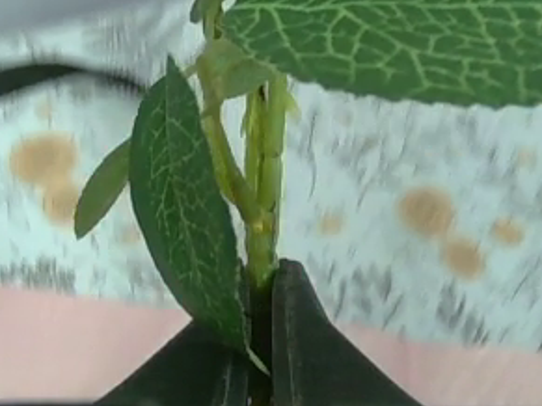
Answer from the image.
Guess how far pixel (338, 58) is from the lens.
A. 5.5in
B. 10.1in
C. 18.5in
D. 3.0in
D
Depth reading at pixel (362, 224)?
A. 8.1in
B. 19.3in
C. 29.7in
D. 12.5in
B
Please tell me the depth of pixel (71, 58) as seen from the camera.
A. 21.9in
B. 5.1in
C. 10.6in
A
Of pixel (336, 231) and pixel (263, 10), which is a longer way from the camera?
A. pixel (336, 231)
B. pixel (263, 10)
A
